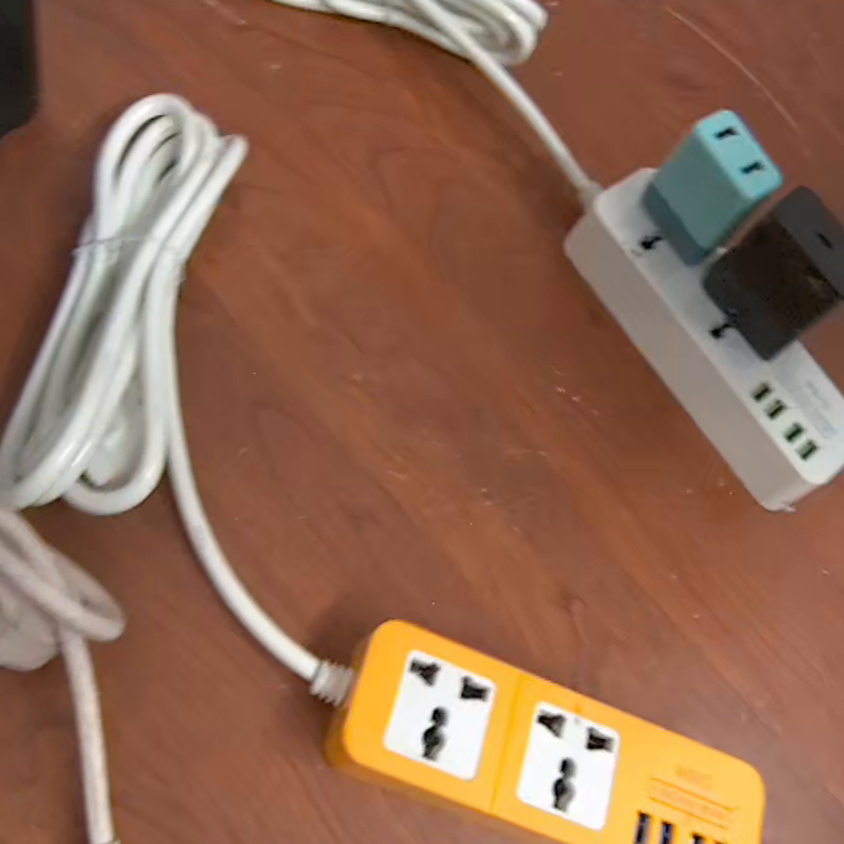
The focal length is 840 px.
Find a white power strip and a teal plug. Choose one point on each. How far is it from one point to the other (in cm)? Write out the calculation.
White power strip: pixel (784, 425), depth: about 37.0 cm
Teal plug: pixel (717, 175), depth: about 35.1 cm
Gap in the image plane: about 10.3 cm
Depth gap = 37.0 - 35.1 = 1.9 cm
Distance = sqrt(gap in the image plane^2 + depth gap^2) = sqrt(10.3^2 + 1.9^2) = 10.5 cm
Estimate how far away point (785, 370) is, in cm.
38.1
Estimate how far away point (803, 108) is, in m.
0.48
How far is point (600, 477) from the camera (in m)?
0.37
